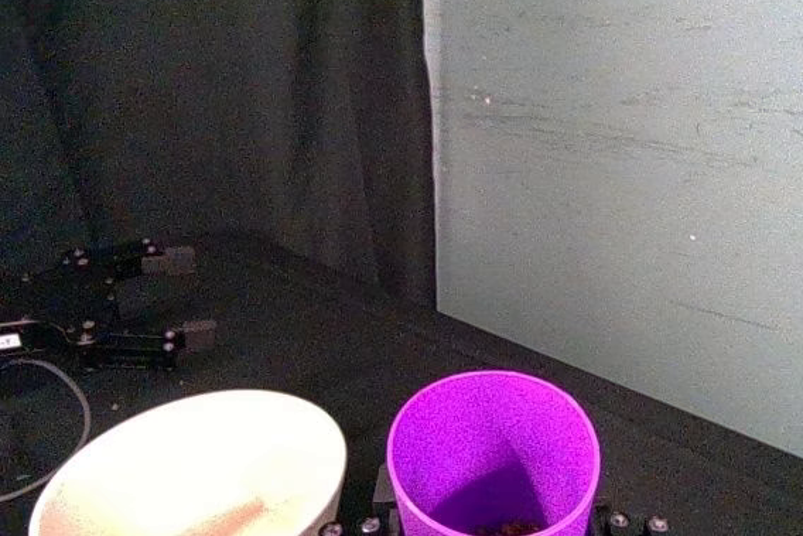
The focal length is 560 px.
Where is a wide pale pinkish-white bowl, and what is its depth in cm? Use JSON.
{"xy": [190, 509], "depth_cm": 31.3}
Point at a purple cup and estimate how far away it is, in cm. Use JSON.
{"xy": [491, 449], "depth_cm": 16.3}
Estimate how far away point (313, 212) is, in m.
0.899
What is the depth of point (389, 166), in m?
0.884
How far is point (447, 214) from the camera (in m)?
0.946
